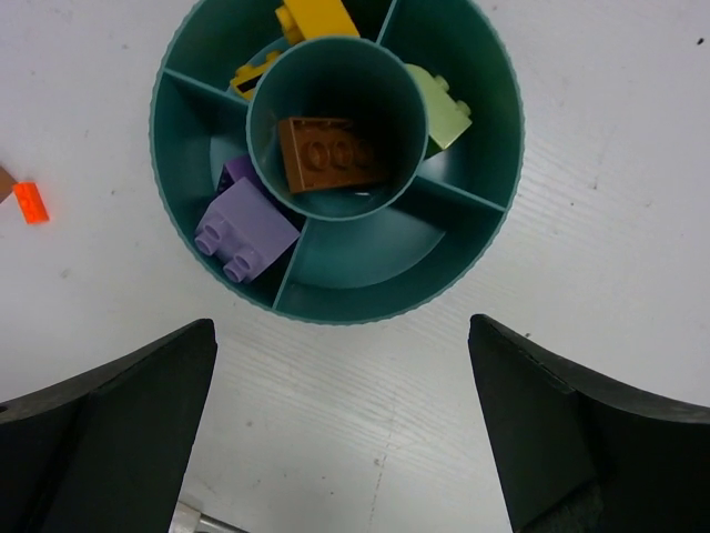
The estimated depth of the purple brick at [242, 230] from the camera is 16.2 cm.
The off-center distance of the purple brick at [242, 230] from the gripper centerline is 3.7 cm to the left.
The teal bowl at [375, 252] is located 10.5 cm from the end effector's fingertips.
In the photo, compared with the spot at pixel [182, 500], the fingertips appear higher.
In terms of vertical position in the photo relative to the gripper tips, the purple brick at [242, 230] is further up.
